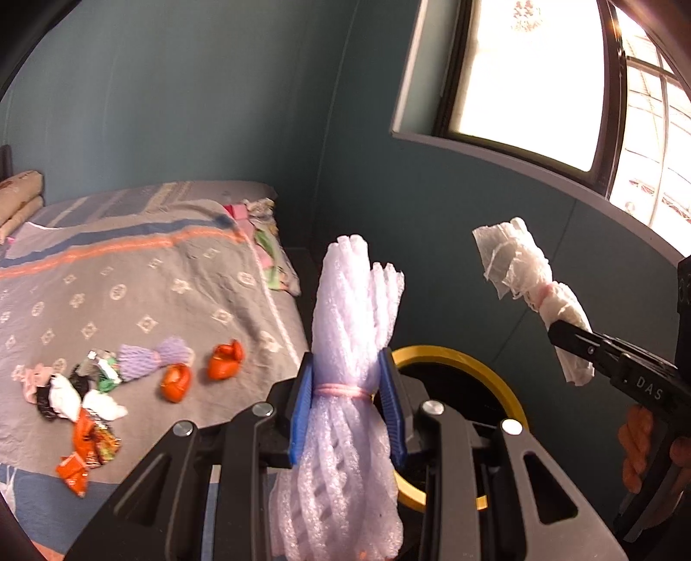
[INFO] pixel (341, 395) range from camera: 9.5 centimeters.
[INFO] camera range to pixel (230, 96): 110.4 centimeters.
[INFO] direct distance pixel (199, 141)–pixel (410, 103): 120.1 centimeters.
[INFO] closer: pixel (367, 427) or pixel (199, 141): Pixel (367, 427).
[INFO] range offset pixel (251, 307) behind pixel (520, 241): 31.3 centimeters.
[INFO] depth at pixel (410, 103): 72.9 centimeters.
